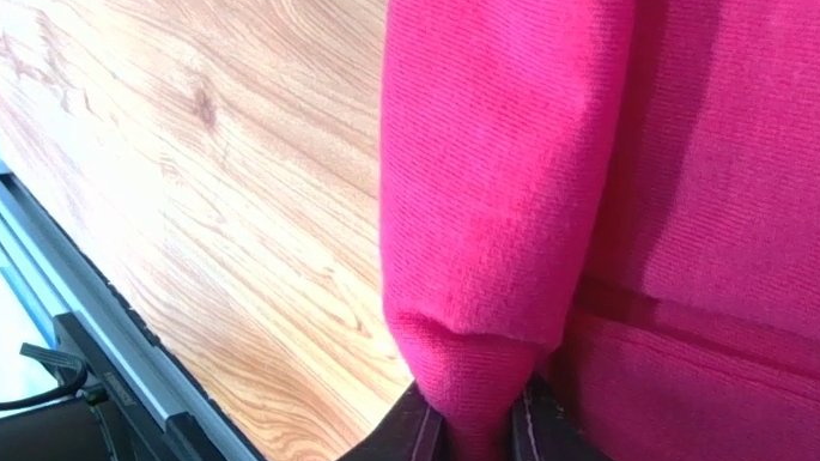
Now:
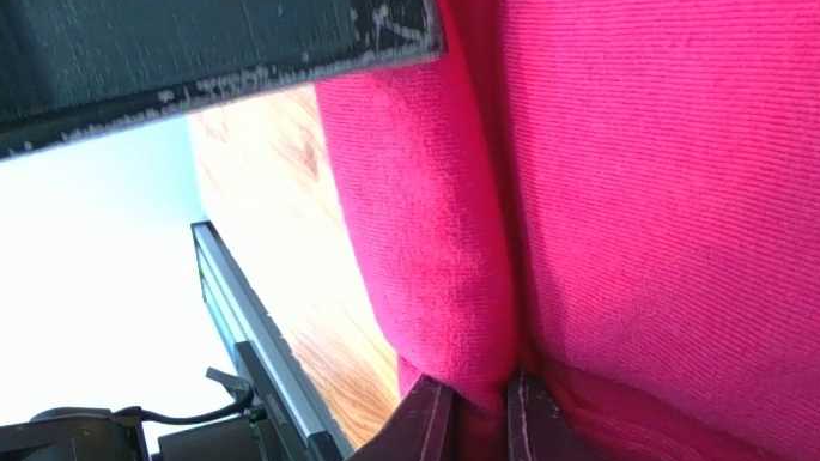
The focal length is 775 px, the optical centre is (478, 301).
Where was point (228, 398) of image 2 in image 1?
[49, 377]
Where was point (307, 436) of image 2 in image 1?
[163, 418]
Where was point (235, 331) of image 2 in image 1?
[49, 301]
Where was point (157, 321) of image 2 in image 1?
out of view
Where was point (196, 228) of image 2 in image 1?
out of view
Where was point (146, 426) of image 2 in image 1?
out of view
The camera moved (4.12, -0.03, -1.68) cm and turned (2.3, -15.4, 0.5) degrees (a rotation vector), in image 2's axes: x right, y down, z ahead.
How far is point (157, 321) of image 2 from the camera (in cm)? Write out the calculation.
In image 1: out of view, so can't triangulate
Depth by eye ≈ 73.3 cm
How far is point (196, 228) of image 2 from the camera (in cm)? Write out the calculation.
In image 1: out of view, so can't triangulate
Depth by eye ≈ 68.2 cm
